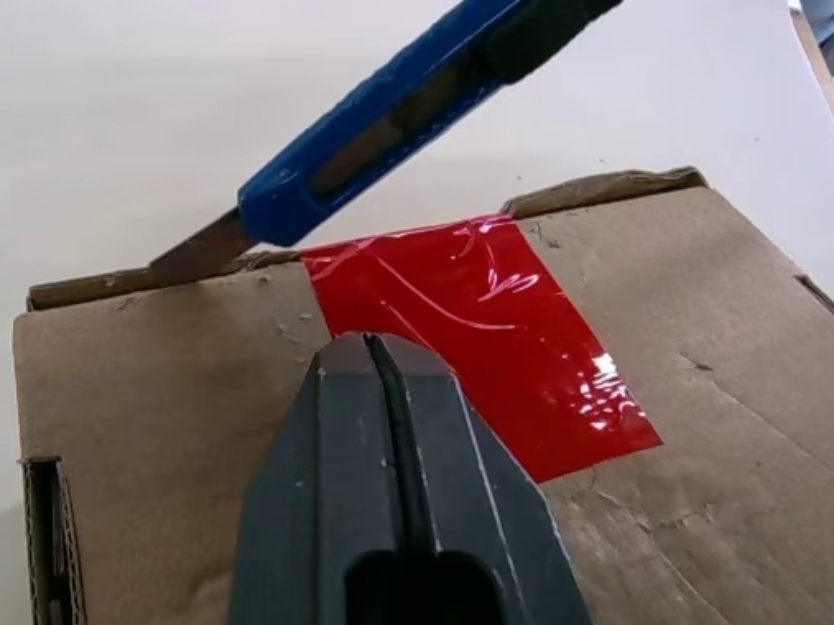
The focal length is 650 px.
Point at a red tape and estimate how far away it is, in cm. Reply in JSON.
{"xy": [463, 288], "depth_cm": 11.3}
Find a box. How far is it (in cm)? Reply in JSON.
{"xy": [708, 541], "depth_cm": 8.8}
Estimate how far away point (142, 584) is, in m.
0.080
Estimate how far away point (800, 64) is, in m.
0.287
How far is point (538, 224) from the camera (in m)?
0.123
